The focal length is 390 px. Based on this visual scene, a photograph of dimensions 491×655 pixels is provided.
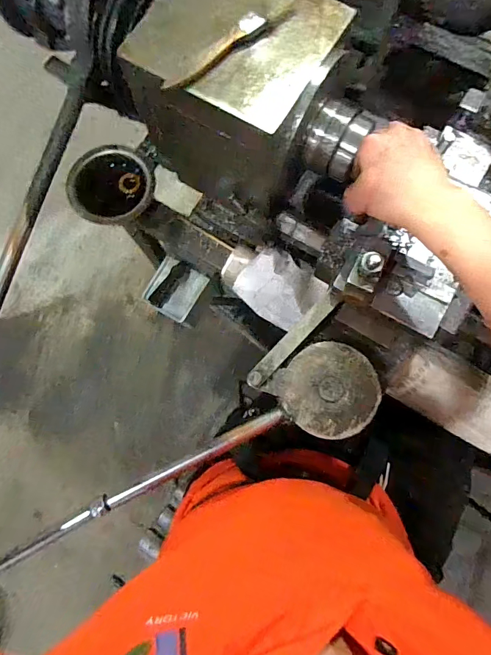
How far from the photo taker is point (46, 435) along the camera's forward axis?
1337 millimetres

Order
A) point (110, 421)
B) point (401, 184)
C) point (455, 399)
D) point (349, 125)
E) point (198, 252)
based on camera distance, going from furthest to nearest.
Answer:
1. point (110, 421)
2. point (198, 252)
3. point (455, 399)
4. point (349, 125)
5. point (401, 184)

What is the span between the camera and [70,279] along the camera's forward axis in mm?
1425

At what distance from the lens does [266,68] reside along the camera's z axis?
0.346m

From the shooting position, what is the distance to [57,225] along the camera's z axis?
1.431 metres

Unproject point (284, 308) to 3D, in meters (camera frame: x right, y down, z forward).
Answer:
(0.060, -0.033, 0.604)

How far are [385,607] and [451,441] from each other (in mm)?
426

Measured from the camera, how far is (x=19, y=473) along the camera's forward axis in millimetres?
1319

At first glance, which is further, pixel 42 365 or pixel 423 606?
pixel 42 365

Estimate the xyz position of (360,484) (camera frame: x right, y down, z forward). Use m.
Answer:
(0.150, 0.201, 0.521)

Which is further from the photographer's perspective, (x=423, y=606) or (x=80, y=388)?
(x=80, y=388)

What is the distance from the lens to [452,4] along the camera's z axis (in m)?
0.489

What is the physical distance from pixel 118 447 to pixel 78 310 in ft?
1.631

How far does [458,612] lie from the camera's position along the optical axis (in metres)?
0.257

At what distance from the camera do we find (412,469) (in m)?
0.579

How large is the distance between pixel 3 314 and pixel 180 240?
104.8 cm

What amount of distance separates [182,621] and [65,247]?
56.59 inches

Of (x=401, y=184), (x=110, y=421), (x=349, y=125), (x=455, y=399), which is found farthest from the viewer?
(x=110, y=421)

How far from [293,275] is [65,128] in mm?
340

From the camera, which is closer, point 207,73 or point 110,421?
point 207,73

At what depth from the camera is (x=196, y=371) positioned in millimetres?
1322

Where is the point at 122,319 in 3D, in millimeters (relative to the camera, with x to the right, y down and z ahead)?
(-431, -34, 1375)

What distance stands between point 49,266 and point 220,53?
50.14 inches
